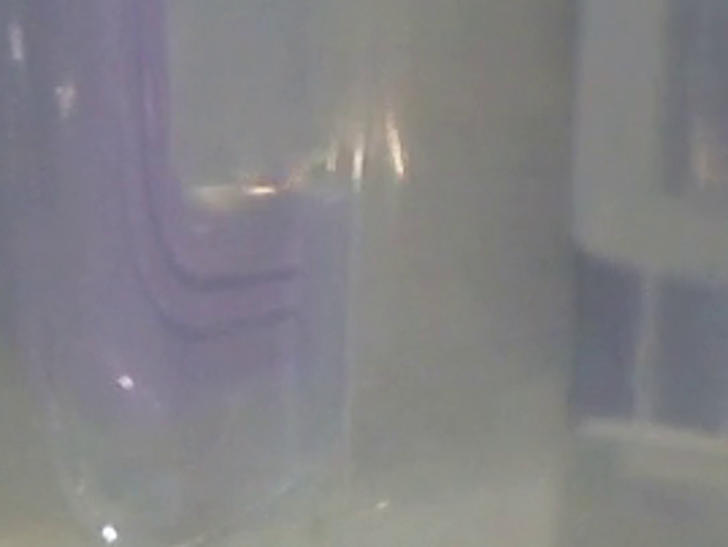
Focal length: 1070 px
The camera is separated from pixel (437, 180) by 22.1 centimeters.
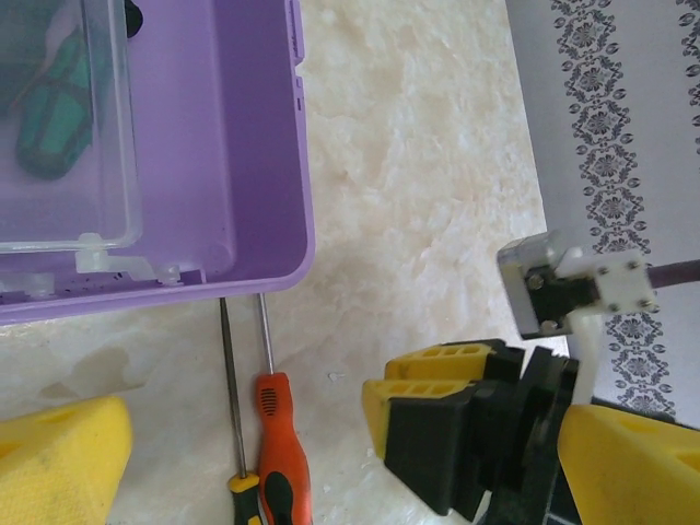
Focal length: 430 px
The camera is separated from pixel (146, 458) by 22.4 centimeters.
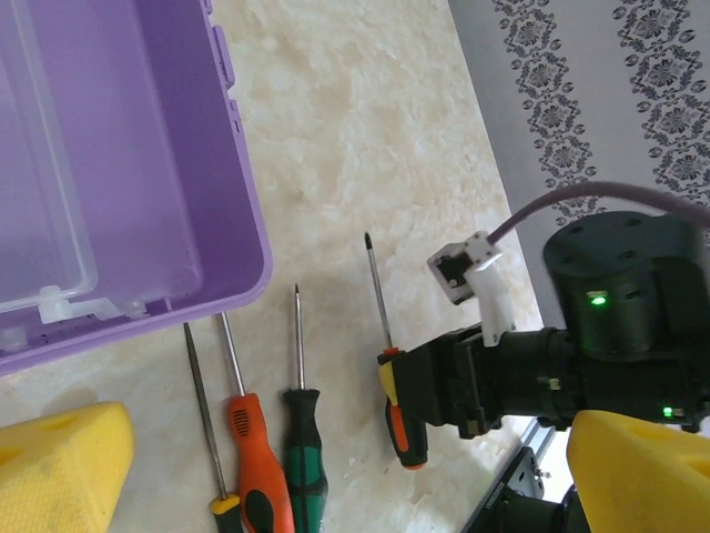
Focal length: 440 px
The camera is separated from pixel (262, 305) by 31.4 centimeters.
